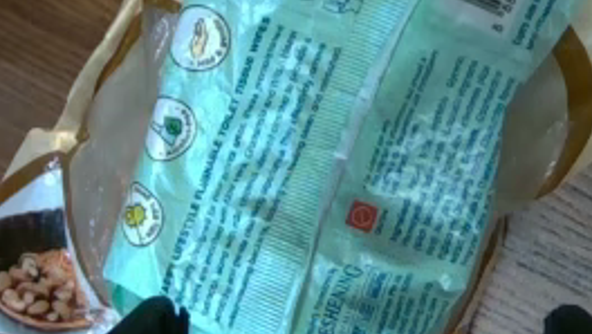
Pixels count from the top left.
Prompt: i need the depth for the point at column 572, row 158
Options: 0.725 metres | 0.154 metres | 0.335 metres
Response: 0.154 metres

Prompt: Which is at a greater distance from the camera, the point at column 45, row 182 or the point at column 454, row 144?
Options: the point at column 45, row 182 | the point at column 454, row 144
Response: the point at column 45, row 182

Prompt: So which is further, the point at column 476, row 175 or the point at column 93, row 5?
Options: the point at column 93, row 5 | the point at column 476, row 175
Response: the point at column 93, row 5

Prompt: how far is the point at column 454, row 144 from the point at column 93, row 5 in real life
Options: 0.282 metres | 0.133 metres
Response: 0.133 metres

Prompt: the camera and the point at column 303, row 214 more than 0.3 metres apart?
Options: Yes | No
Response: No

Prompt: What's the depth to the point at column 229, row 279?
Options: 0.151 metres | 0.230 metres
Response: 0.151 metres

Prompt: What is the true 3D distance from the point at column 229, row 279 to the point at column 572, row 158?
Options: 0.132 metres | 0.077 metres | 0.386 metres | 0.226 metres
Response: 0.077 metres

